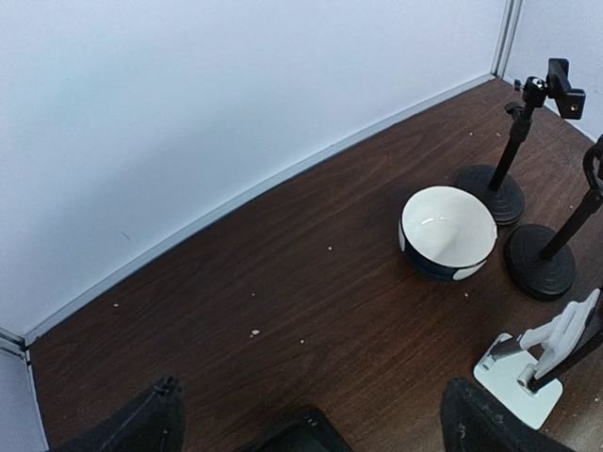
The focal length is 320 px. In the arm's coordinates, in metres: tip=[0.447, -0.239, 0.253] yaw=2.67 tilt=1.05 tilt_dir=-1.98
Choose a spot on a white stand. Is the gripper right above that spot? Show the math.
White stand: at (499, 376)
Spot straight below the gripper: (339, 423)
Gap right in the image ≈ 0.178 m
Gap up in the image ≈ 0.029 m
Image right, in the arm's axes = (cos(yaw), sin(yaw)) = (cos(2.67), sin(2.67)) = (-0.891, 0.454)
Image up, in the arm's axes = (-sin(yaw), cos(yaw)) = (-0.454, -0.891)
Move = gap right * image right + gap up * image up = 0.178 * (-0.891, 0.454) + 0.029 * (-0.454, -0.891) = (-0.172, 0.055) m
New position = tip + move = (0.447, -0.239) + (-0.172, 0.055) = (0.275, -0.184) m
Distance to move = sqrt((-0.172)^2 + 0.055^2) = 0.181 m
Lined up (within 0.02 m)? 0.181 >= 0.02, so no
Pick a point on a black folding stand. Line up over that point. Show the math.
Black folding stand: at (486, 183)
Spot straight below the gripper: (339, 423)
Gap right in the image ≈ 0.228 m
Gap up in the image ≈ 0.289 m
Image right, in the arm's axes = (cos(yaw), sin(yaw)) = (cos(2.67), sin(2.67)) = (-0.891, 0.454)
Image up, in the arm's axes = (-sin(yaw), cos(yaw)) = (-0.454, -0.891)
Move = gap right * image right + gap up * image up = 0.228 * (-0.891, 0.454) + 0.289 * (-0.454, -0.891) = (-0.334, -0.154) m
New position = tip + move = (0.447, -0.239) + (-0.334, -0.154) = (0.113, -0.393) m
Distance to move = sqrt((-0.334)^2 + (-0.154)^2) = 0.368 m
Lined up already (within 0.02 m)? 0.368 >= 0.02, so no
